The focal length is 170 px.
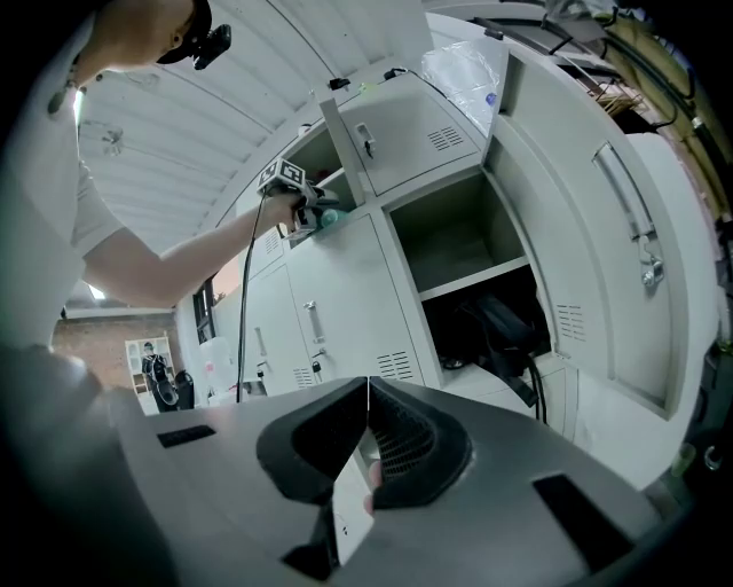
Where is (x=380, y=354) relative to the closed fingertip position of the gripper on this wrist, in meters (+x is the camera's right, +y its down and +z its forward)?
(0.038, 0.082, 0.255)

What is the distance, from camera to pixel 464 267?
632 millimetres

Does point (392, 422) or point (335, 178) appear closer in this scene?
point (392, 422)

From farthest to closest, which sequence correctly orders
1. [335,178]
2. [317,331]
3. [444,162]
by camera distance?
[335,178] → [317,331] → [444,162]

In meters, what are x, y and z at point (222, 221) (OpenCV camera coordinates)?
(-1.659, -0.816, 1.585)

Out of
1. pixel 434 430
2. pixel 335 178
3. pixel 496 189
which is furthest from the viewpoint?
pixel 335 178

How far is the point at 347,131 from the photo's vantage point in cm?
39.8

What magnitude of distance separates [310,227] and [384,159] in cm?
24.3

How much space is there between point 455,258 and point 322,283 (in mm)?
529

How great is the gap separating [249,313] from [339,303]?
0.420m

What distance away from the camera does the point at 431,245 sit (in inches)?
26.99

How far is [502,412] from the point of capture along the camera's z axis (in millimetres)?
52

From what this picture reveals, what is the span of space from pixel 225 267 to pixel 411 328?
294.8cm

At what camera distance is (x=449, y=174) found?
30.3 centimetres

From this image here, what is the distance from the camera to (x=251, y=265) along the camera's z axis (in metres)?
0.576

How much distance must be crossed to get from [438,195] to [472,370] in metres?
0.447

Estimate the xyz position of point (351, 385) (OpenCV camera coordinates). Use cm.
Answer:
(-0.9, 5.3, 9.2)

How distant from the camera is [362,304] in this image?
1.249 ft

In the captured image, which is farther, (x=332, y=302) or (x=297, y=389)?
(x=297, y=389)

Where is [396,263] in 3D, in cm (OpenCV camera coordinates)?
(6.2, -6.0, 35.1)

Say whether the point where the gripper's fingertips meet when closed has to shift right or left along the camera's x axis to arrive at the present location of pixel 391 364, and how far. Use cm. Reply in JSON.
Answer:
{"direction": "right", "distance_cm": 6.0}

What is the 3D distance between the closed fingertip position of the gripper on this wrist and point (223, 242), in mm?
313

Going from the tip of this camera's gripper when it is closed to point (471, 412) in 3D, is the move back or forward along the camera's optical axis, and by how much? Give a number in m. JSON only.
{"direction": "back", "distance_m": 0.049}

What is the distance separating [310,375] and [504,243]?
654 mm

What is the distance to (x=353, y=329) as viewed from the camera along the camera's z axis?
39.0 cm

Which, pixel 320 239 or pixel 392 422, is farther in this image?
pixel 320 239

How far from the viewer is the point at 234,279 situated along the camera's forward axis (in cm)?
204.8
